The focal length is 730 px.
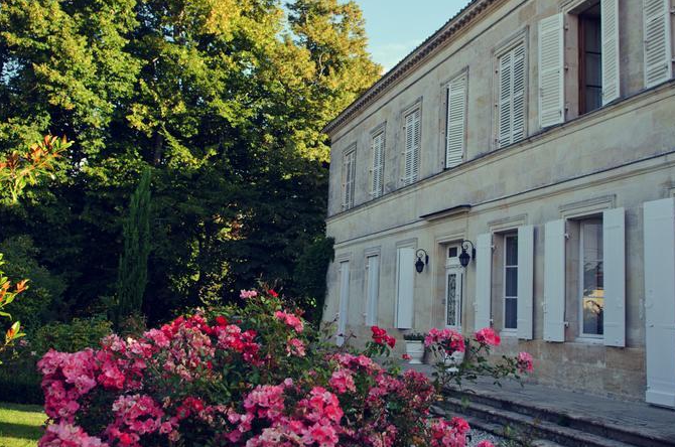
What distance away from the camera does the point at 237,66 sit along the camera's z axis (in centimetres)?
2374

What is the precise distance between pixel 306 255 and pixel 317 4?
9.85 meters

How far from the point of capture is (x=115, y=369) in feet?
12.6

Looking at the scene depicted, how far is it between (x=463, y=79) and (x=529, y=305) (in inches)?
208

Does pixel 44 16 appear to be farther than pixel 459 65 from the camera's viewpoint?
Yes

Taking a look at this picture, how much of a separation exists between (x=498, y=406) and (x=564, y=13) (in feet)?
20.3

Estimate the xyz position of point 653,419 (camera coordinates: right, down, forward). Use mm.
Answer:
(3271, 2024, 7547)

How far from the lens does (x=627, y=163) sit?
31.0 ft

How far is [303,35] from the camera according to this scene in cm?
2602

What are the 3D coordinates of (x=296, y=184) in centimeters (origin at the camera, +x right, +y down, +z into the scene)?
(-140, -135, 2521)

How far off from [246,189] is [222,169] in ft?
3.35

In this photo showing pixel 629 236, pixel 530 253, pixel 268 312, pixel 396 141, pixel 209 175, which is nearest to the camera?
pixel 268 312

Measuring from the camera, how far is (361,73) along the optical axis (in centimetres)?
2633

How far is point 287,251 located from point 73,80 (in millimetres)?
8362

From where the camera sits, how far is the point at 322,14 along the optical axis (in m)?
26.5

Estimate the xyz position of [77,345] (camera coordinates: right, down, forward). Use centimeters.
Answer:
(-397, 186, 1141)

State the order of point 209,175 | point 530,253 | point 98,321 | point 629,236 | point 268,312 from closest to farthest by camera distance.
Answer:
1. point 268,312
2. point 629,236
3. point 530,253
4. point 98,321
5. point 209,175

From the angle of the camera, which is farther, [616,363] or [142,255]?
[142,255]

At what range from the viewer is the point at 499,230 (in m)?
12.6

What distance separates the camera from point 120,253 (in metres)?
23.4

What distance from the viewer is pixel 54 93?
20.8 meters

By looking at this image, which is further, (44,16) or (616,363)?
(44,16)

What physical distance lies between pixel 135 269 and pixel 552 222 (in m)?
11.9
